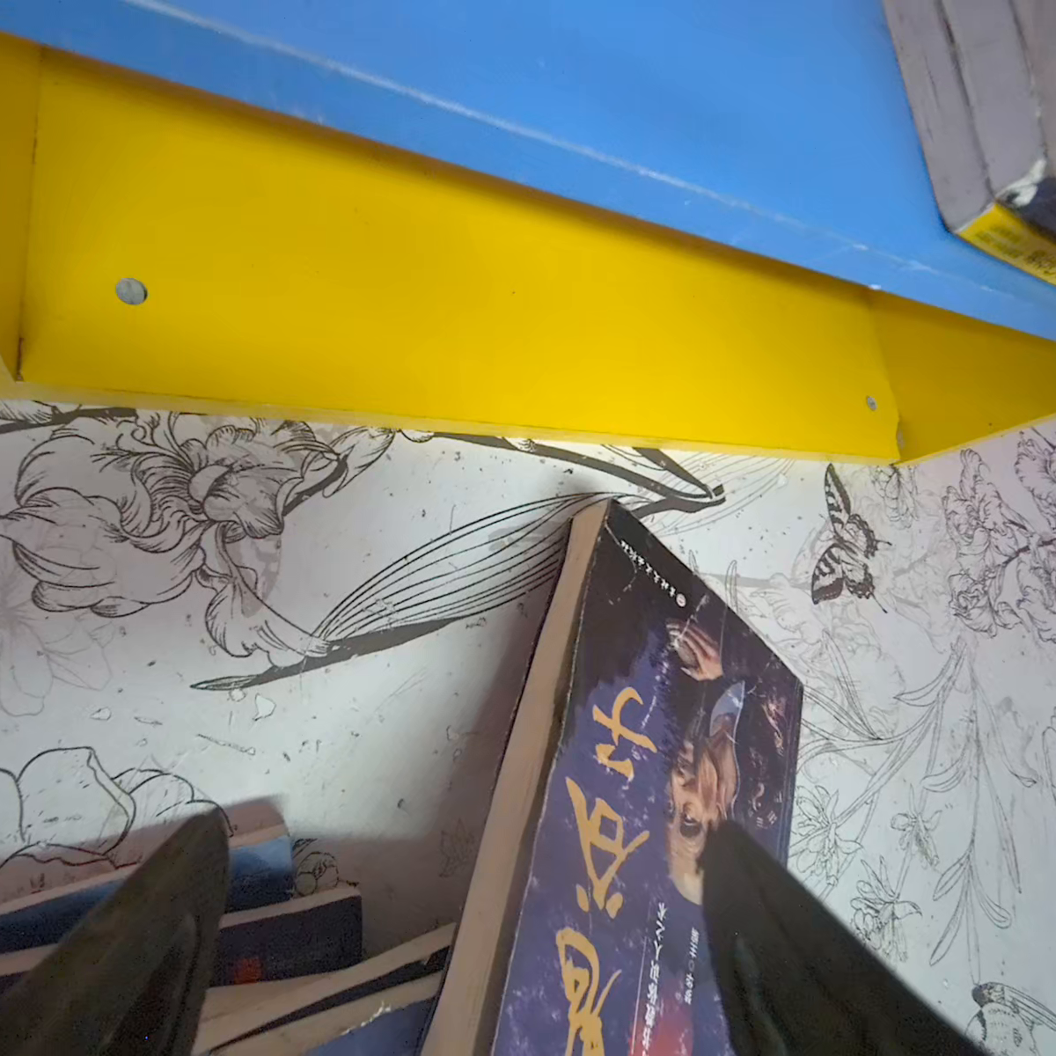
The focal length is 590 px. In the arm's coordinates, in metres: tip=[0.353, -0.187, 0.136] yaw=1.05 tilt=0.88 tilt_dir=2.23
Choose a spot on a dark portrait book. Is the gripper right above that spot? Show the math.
Dark portrait book: pixel (656, 728)
Where the gripper would land: (299, 792)
Error right in the image ≈ 0.130 m
Error up in the image ≈ 0.019 m
Image right, in the arm's axes = (cos(yaw), sin(yaw)) = (cos(1.05), sin(1.05)) = (0.498, 0.867)
Image up, in the arm's axes = (-sin(yaw), cos(yaw)) = (-0.867, 0.498)
Move = error right · image right + error up · image up = 0.130 · (0.498, 0.867) + 0.019 · (-0.867, 0.498) = (0.048, 0.122) m
Goal = tip + move = (0.353, -0.187) + (0.048, 0.122) = (0.401, -0.065) m
Distance to move = √(0.048² + 0.122²) = 0.131 m
Lined up (within 0.02 m)? 0.131 ≥ 0.02, so no
